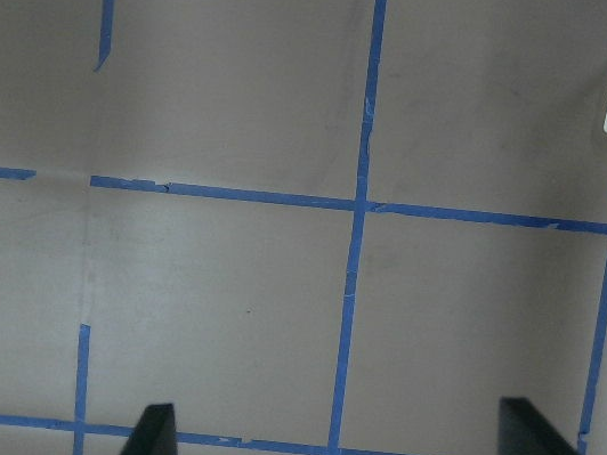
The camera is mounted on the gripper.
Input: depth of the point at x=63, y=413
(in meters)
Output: Roughly 0.509 meters
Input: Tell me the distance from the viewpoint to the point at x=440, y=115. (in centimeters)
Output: Roughly 48.2 centimeters
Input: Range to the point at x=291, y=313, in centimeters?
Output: Roughly 50.0 centimeters
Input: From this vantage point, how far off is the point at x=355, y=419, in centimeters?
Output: Roughly 51.1 centimeters
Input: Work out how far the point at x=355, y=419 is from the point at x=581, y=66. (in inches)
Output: Roughly 15.2 inches
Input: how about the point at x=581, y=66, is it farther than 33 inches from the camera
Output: No
